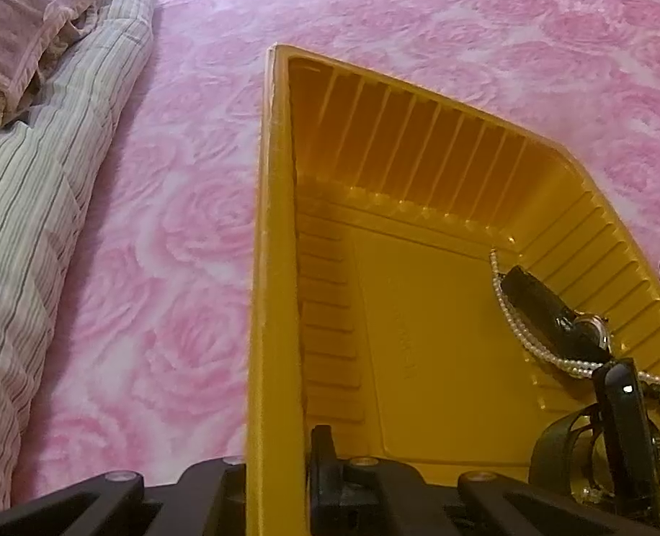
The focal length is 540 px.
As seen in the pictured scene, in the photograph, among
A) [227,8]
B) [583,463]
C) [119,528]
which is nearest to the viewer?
[119,528]

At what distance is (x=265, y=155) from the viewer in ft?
0.61

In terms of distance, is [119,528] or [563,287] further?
[563,287]

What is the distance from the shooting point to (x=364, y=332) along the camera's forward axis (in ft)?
0.76

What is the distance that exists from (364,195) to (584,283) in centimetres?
13.3

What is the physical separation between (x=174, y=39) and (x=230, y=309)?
0.64m

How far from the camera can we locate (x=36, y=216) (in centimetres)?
34.3

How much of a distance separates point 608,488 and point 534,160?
20.3 centimetres

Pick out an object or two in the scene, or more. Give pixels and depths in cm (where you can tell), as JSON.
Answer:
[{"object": "soft bed", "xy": [642, 65], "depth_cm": 47.4}, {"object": "yellow tray", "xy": [433, 152], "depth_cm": 30.2}, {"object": "white pearl strand", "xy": [577, 368]}]

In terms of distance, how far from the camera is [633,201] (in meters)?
0.34

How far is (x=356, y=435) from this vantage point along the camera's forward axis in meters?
0.19

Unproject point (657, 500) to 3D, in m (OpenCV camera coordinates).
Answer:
(0.122, 0.082, 0.156)

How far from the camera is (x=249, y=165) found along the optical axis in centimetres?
44.7

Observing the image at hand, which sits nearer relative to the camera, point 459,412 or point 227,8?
point 459,412

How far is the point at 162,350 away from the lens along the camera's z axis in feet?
1.03

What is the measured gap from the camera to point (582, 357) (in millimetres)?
235

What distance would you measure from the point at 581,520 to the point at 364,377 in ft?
0.48

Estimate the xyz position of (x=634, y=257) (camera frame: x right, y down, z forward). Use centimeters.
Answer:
(15.8, -0.8, 24.7)
